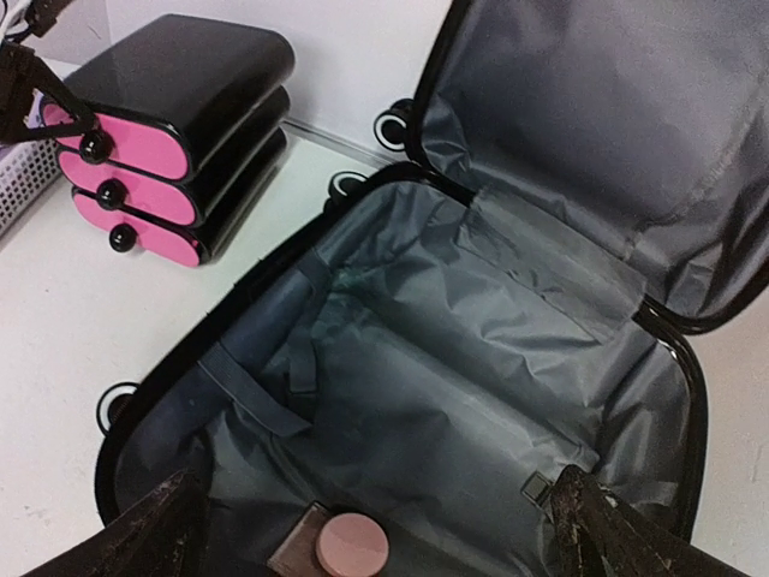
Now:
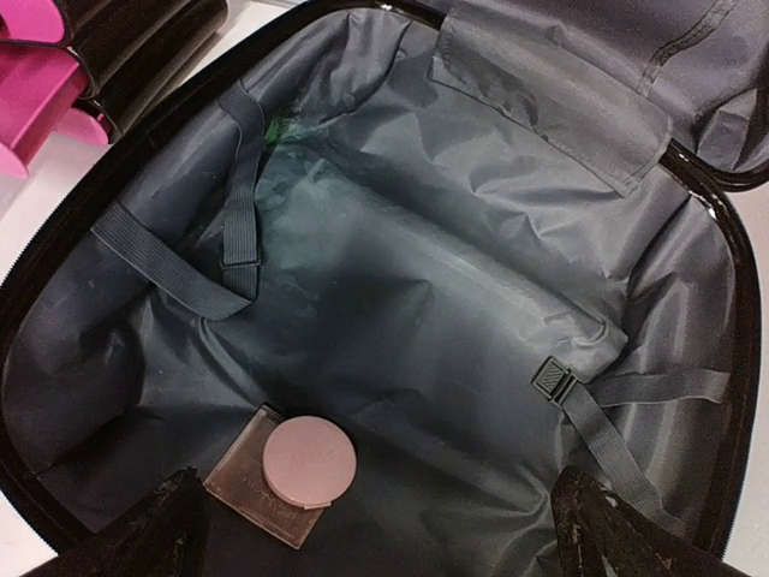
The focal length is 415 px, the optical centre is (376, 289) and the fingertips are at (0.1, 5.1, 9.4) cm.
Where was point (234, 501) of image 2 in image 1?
[292, 574]
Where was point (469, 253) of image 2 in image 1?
[476, 391]
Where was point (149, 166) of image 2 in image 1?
[245, 315]
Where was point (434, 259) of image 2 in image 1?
[450, 395]
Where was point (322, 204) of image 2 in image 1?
[366, 347]
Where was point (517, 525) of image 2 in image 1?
out of view
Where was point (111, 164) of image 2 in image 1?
[218, 313]
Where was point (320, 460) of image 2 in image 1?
[361, 546]
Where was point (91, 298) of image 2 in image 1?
[190, 413]
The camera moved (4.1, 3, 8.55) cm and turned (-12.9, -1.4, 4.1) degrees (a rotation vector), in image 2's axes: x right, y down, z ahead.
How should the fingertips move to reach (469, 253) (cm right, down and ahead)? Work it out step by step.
In image 1: (476, 391)
Lens distortion: too large to triangulate
Estimated depth: about 30.1 cm
Right of the camera: about 6.9 cm
Down from the camera: about -2.7 cm
Offset = (right, down, depth) - fingertips = (6.9, -2.7, 30.1) - (0.1, 5.1, 9.4) = (6.8, -7.8, 20.7) cm
Is that point where the fingertips would close? no
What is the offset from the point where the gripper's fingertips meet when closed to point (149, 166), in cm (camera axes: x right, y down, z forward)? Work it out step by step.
In image 1: (245, 315)
Lens distortion: too large to triangulate
Estimated depth: about 20.9 cm
Right of the camera: about -13.2 cm
Down from the camera: about -7.2 cm
Offset = (right, down, depth) - fingertips = (-13.2, -7.2, 20.9) - (0.1, 5.1, 9.4) = (-13.3, -12.3, 11.5) cm
Is that point where the fingertips would close? no
